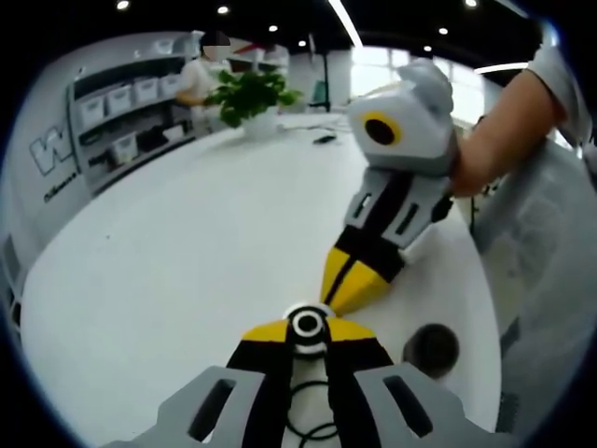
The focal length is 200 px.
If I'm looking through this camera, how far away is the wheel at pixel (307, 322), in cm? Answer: 11.8 centimetres
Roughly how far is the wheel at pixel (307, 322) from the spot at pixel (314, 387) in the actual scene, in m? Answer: 0.047 metres
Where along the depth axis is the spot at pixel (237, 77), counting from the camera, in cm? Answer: 55.5 centimetres
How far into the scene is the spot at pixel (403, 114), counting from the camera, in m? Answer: 0.094 metres
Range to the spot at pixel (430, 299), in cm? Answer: 14.3 centimetres
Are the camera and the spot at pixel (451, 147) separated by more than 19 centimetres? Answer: No
